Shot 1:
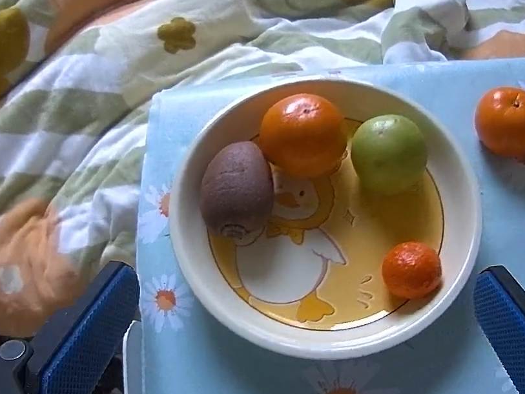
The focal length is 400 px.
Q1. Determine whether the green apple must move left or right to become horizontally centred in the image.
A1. Left

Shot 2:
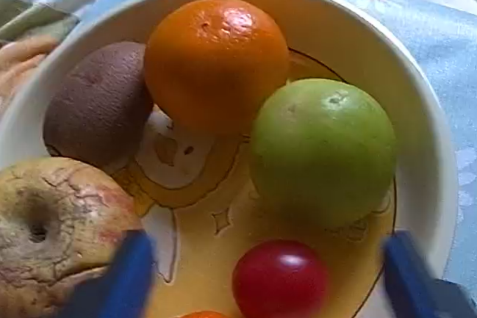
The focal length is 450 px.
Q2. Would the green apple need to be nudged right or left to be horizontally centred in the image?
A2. Left

